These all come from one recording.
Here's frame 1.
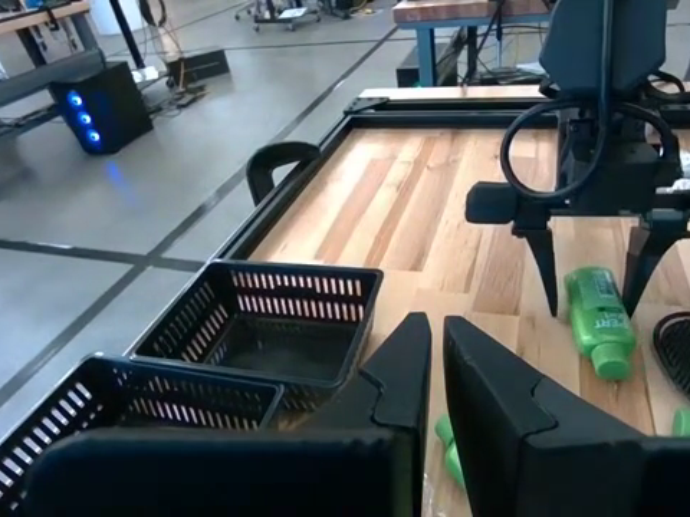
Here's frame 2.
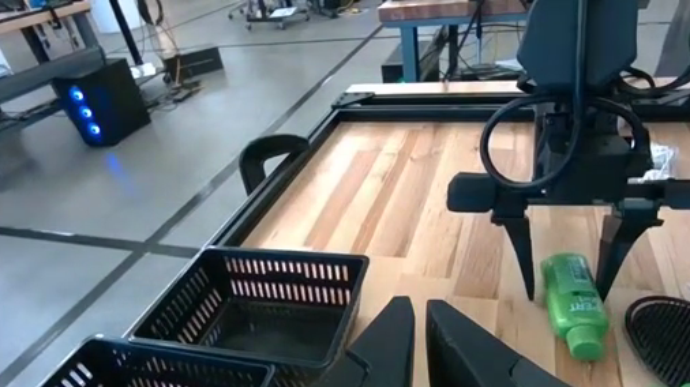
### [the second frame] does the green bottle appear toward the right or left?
Right.

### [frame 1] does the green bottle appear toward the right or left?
Right.

